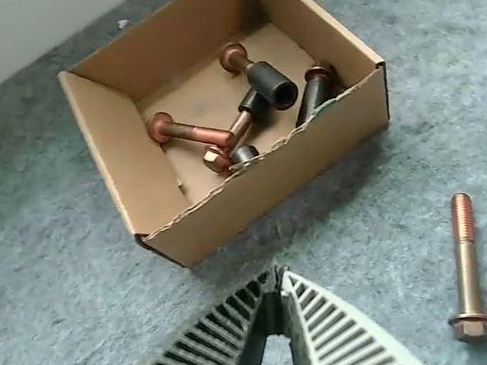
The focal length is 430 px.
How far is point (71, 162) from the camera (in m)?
0.319
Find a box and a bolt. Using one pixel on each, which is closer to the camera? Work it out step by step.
Box: at (104, 147), depth ~ 24.3 cm
Bolt: at (462, 266), depth ~ 20.4 cm
Depths: 20.4 < 24.3
Closer to the camera: bolt
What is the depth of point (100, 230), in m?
0.284
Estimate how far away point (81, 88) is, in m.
0.277
